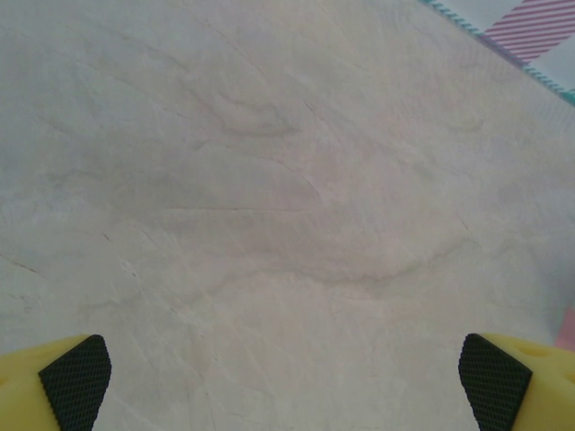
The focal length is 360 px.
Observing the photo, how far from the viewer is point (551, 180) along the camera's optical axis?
1.438 ft

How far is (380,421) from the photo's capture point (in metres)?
0.26

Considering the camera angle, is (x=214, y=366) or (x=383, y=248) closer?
(x=214, y=366)

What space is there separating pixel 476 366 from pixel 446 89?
1.238 feet

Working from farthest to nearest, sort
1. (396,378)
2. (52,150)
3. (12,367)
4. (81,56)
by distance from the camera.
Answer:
(396,378) → (81,56) → (52,150) → (12,367)

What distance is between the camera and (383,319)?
0.28 m

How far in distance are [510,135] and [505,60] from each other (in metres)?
0.12

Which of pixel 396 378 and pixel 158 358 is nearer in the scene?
pixel 158 358

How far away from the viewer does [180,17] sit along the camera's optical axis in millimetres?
276

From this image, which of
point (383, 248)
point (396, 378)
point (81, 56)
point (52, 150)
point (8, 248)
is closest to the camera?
point (8, 248)

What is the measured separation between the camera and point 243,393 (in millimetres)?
225

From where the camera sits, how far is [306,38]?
0.33 metres

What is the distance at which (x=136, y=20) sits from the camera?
26.0cm

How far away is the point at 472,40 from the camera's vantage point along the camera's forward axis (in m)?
0.45

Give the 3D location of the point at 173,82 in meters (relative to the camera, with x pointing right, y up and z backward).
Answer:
(-0.082, 0.096, -0.259)

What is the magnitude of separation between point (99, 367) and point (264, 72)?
0.860 ft

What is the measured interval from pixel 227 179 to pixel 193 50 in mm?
106

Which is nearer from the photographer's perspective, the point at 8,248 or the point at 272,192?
the point at 8,248

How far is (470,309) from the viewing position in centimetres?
32.6

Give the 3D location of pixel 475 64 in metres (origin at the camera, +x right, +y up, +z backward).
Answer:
(0.226, 0.182, -0.434)

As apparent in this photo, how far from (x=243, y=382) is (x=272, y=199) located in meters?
0.13

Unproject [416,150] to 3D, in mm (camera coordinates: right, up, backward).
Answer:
(124, 63, -350)

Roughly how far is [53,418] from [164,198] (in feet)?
0.57
